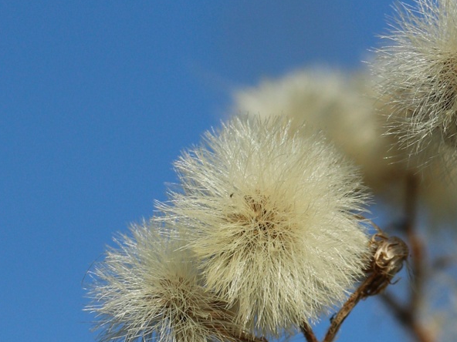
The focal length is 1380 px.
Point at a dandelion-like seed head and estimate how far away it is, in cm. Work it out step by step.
Position in the image: (270, 221)
Edges: (227, 123), (314, 319)
Apparent size = sqrt((314 - 227)^2 + (319 - 123)^2) = 214 px
Real size ≈ 1.8 cm
Distance from the camera = focal length * real size / apparent size = 1380 * 1.8 / 214 = 11.6 cm
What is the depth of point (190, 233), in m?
0.117
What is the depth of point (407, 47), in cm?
12.8
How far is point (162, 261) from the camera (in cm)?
11.8
